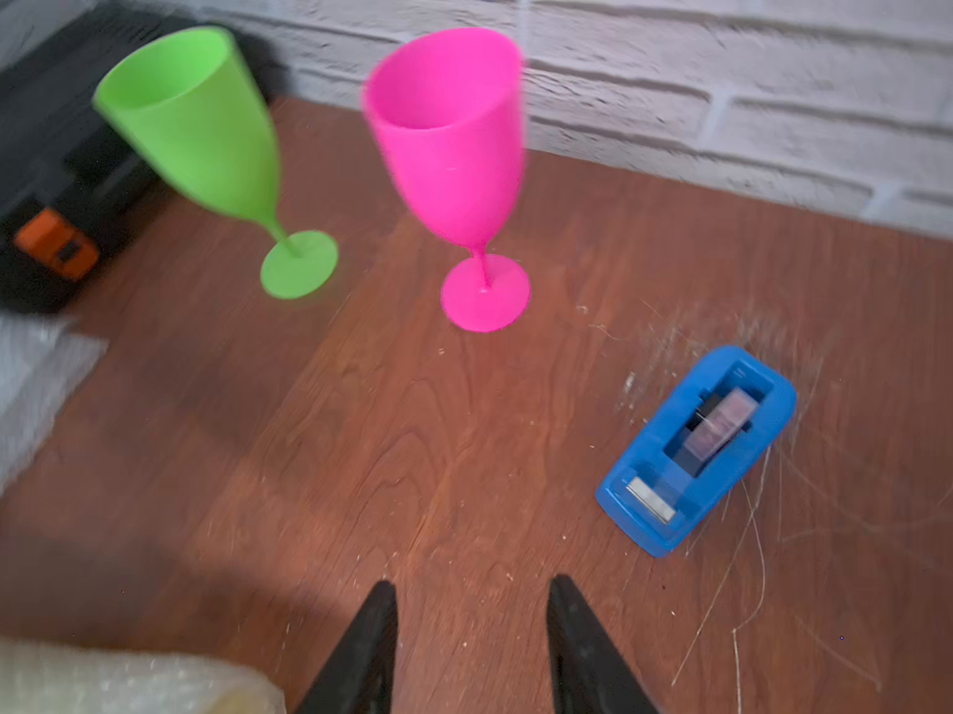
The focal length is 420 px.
Tell me the x, y and z of the blue tape dispenser as seen from the camera, in cm, with x right, y down, z forward.
13.3, 2.4, 22.1
